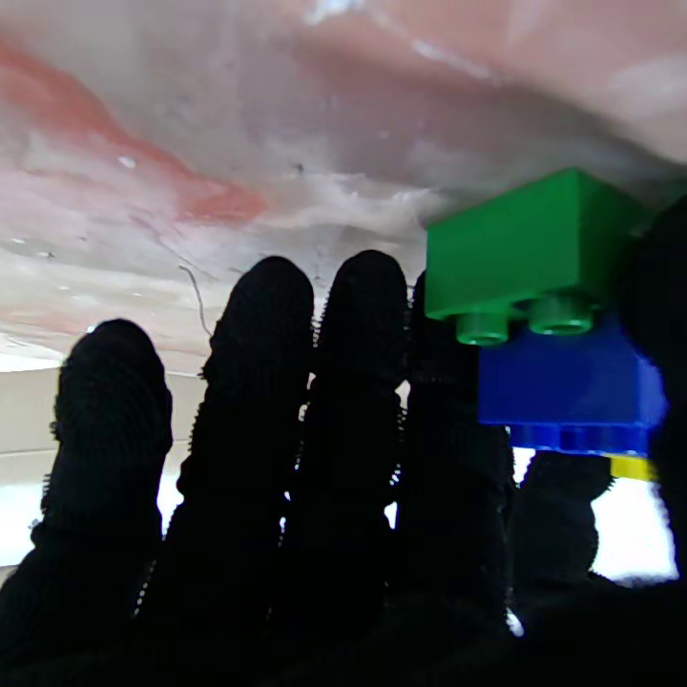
Tell me the distance between the green brick at [525, 254] and the offset blue brick at [572, 387]. (Unit: mm) Digits only. 25
the green brick at [525, 254] broader than 20 mm
(yes/no) yes
Depth to the green brick at [525, 254], please. (Unit: mm) Digits only. 83
